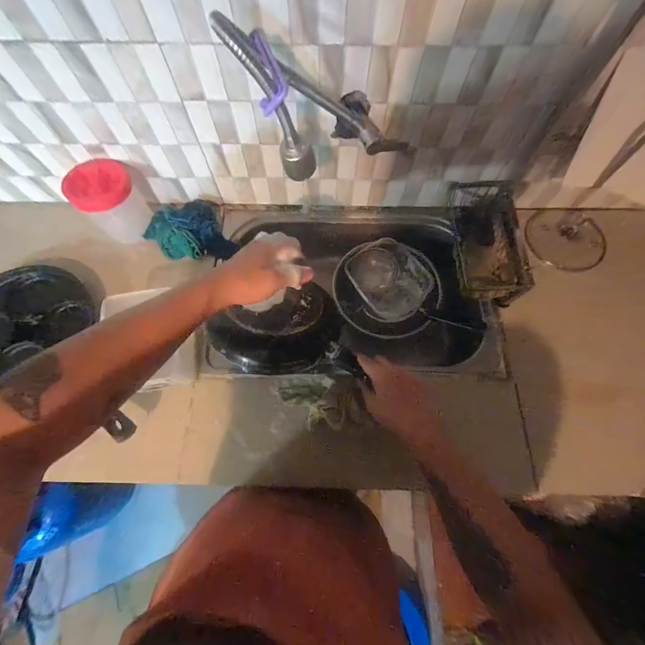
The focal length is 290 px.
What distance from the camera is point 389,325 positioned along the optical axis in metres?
0.683

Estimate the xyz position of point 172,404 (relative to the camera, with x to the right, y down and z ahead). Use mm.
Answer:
(-275, 150, 526)

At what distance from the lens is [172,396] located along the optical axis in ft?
1.737

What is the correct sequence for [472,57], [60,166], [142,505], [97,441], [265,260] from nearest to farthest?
[265,260], [472,57], [97,441], [60,166], [142,505]

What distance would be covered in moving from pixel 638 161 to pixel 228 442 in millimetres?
1040

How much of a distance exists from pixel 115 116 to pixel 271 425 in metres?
0.602

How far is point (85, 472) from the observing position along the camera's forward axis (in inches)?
18.69

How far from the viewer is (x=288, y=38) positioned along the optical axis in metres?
0.400

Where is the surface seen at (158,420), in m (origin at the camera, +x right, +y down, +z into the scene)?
(-0.295, 0.176, 0.517)

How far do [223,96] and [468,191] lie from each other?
52.7 centimetres

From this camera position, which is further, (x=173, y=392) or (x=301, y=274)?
(x=173, y=392)

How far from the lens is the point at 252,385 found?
545 millimetres

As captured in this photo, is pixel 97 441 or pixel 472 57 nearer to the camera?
pixel 472 57

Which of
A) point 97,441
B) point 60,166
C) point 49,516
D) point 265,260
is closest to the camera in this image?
point 265,260

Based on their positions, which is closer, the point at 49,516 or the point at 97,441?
the point at 97,441

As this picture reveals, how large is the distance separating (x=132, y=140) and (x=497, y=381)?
2.714ft

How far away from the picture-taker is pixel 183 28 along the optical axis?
39.3cm

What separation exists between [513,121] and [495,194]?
14.5 cm

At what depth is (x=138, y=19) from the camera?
38.5cm

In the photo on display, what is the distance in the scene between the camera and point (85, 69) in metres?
0.434

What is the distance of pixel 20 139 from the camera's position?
0.532 m

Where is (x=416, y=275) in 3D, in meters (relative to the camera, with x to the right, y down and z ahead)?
(0.221, -0.111, 0.681)

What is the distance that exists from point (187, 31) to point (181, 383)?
1.761ft
